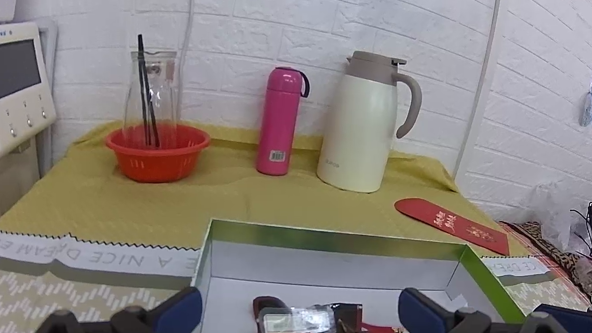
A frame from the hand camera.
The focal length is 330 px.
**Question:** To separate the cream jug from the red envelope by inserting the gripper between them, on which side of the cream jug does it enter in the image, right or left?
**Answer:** right

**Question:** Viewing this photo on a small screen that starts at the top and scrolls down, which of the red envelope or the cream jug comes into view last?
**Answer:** the red envelope

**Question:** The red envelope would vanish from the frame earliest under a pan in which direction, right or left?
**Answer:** left

